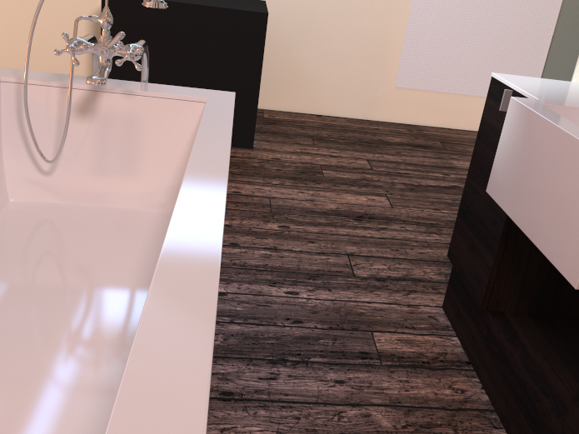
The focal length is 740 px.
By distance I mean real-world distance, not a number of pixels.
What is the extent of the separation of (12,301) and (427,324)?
136cm

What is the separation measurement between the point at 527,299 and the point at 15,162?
164 centimetres

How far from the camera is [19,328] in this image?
5.45 ft

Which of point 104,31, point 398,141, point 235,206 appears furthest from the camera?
point 398,141

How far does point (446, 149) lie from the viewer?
4864 mm

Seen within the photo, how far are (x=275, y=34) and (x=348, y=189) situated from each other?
181 cm

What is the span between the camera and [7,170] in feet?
7.79

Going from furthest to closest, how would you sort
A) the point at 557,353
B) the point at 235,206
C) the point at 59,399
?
the point at 235,206
the point at 557,353
the point at 59,399

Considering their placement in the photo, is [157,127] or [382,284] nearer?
[157,127]

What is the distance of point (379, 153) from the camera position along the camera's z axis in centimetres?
456

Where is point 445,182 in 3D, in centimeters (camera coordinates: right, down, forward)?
(88, -20, 414)

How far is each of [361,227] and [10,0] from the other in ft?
10.2

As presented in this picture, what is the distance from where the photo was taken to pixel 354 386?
211 centimetres

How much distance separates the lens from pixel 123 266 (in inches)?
79.1

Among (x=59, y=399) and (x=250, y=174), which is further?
(x=250, y=174)

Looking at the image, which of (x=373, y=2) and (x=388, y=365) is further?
(x=373, y=2)

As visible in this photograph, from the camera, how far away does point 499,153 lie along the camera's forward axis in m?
1.94

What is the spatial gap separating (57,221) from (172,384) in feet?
4.88

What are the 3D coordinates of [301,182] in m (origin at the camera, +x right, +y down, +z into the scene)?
(0.06, -0.18, 3.85)

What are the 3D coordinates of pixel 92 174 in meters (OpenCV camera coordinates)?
(-0.63, -0.13, 2.40)

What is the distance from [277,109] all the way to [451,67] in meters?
1.30

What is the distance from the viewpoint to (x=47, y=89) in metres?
2.35

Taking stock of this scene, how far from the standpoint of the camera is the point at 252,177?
3.82m
